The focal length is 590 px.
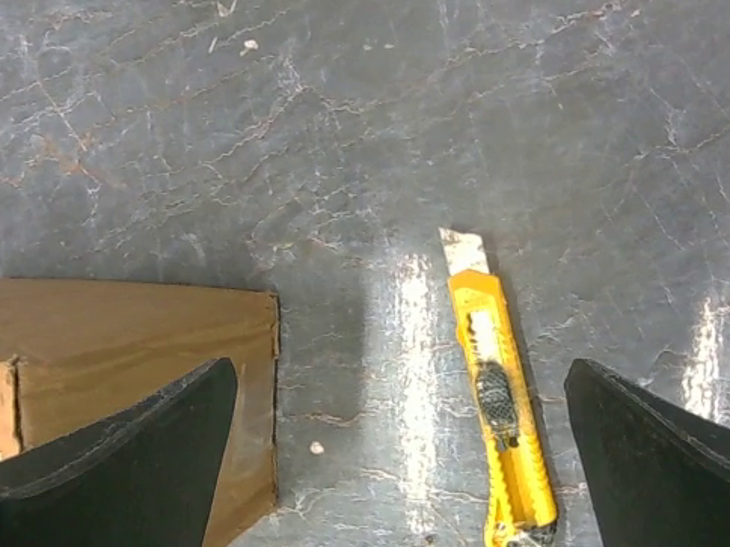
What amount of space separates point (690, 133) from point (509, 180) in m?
0.072

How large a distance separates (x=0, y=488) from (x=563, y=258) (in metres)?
0.211

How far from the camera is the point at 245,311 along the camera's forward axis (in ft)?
0.911

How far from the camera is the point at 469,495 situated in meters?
0.262

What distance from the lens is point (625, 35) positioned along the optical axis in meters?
0.227

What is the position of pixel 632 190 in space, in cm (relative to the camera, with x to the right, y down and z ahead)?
(10.6, -3.3, 22.8)

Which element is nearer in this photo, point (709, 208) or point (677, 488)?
point (677, 488)

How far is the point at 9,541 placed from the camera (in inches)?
2.67

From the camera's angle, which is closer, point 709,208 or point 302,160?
point 709,208

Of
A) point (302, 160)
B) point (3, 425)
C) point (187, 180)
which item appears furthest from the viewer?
point (187, 180)

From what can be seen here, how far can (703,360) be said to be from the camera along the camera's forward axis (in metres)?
0.219

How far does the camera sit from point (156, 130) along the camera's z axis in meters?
0.328

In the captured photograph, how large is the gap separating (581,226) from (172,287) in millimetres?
210

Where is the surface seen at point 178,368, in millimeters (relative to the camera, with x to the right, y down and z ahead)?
(-72, 37, 232)

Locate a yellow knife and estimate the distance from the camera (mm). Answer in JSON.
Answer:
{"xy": [504, 424], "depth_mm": 243}

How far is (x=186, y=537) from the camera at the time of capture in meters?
0.118

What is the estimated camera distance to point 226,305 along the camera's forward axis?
0.278 metres

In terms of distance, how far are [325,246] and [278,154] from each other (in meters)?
0.052
